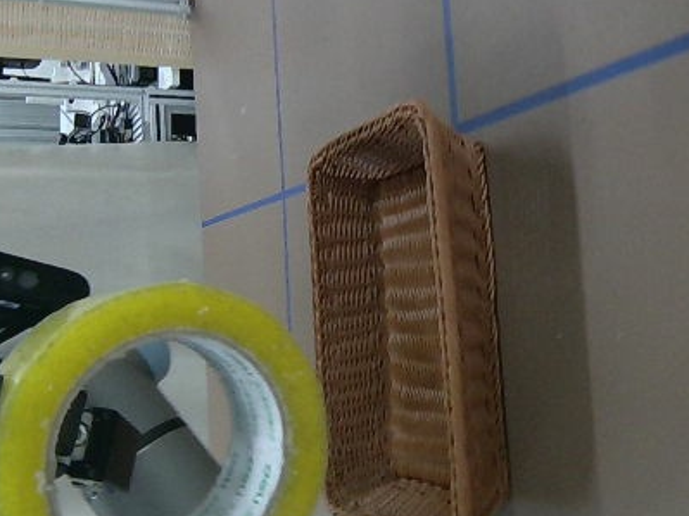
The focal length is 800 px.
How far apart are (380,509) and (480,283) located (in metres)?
0.229

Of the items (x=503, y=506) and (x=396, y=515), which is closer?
(x=503, y=506)

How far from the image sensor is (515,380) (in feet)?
2.010

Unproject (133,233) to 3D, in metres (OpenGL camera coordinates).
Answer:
(-0.495, 0.057, -1.871)

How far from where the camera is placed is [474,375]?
597mm

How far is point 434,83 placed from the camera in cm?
69.8

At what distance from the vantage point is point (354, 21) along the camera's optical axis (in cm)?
83.2

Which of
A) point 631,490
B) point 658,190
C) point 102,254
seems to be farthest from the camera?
point 102,254

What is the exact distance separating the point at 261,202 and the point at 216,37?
33.9cm

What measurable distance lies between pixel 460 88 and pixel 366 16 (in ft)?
0.637

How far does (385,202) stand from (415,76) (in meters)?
0.123

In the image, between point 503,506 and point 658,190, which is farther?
point 503,506

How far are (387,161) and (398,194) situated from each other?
4.1cm

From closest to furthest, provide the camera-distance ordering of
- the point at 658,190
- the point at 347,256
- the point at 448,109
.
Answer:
the point at 658,190
the point at 448,109
the point at 347,256

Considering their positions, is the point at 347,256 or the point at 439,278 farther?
the point at 347,256

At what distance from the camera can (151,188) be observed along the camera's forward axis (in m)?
1.908

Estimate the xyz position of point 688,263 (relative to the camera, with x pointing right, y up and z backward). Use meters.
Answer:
(0.199, -0.003, -0.461)

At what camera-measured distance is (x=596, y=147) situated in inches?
20.56

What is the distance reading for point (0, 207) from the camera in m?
1.763

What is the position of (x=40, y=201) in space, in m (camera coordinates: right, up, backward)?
(-0.688, 0.130, -1.800)

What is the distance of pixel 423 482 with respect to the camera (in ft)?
2.350

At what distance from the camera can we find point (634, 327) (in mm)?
502

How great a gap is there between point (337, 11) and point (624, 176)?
18.41 inches
